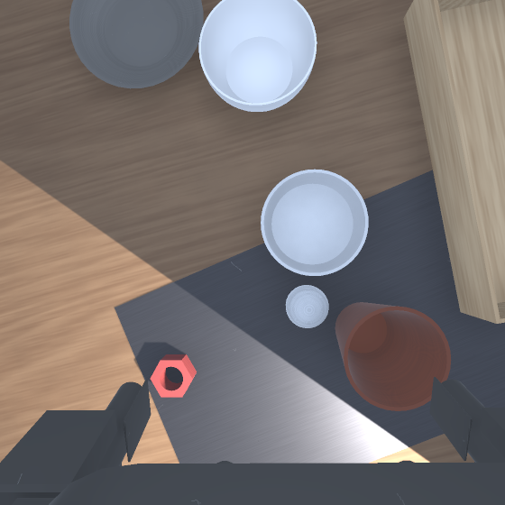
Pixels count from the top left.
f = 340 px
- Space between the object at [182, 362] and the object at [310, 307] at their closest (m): 0.118
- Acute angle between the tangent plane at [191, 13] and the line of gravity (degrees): 62
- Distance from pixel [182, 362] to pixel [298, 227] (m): 0.184
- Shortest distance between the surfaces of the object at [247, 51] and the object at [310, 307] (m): 0.177
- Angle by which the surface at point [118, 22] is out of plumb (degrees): 90
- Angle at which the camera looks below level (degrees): 87
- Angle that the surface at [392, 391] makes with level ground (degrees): 83
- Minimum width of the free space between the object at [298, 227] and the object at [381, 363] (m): 0.038
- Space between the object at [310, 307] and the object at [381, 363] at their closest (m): 0.013
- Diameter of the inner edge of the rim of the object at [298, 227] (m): 0.101
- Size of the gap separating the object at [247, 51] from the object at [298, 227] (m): 0.066
